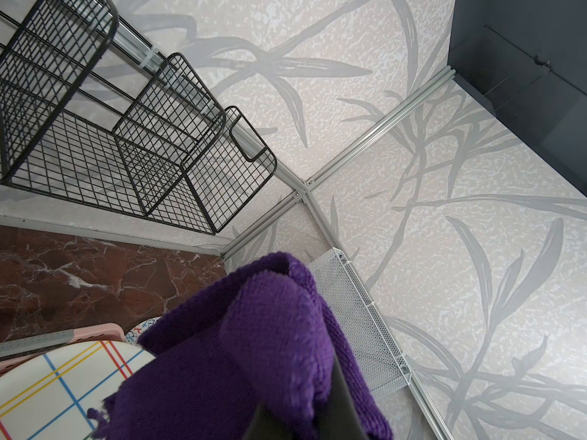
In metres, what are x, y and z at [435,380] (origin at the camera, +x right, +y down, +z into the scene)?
(0.360, 0.380, 0.607)

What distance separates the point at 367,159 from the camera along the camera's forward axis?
802 mm

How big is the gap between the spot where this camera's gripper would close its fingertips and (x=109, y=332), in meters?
0.441

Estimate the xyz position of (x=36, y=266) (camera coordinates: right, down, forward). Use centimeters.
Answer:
(-44.3, 7.6, 44.8)

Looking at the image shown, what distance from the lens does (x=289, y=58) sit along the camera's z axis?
0.488 meters

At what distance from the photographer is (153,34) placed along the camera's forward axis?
36.9cm

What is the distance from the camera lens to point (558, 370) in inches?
20.09

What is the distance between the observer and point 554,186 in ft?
1.871

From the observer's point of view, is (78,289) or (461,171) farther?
(461,171)

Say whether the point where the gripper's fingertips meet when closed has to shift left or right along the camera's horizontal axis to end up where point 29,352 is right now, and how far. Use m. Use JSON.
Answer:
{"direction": "left", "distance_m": 0.342}

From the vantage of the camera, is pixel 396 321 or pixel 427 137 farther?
pixel 427 137

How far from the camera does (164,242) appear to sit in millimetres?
722

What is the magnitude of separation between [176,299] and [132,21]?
539 millimetres

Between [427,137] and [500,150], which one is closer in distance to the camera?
[500,150]

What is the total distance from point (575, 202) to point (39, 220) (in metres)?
1.154

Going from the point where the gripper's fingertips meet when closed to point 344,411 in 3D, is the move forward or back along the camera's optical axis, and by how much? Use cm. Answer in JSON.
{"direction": "back", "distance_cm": 3.6}

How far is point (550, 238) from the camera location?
0.557 m

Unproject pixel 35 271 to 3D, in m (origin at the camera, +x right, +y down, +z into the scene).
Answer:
(-0.440, 0.082, 0.443)

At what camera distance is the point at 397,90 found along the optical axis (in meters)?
0.699

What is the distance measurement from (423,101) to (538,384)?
2.433ft

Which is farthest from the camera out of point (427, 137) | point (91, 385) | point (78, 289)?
point (427, 137)

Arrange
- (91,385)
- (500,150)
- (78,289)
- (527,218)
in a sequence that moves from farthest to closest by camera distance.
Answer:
(500,150), (527,218), (78,289), (91,385)

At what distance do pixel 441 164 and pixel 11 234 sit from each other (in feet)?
3.166

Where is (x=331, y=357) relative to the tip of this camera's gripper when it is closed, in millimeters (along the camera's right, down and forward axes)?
(6, -14, -27)

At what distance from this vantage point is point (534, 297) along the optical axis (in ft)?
1.809

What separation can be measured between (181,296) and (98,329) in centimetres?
27.3

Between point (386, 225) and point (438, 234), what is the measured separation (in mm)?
141
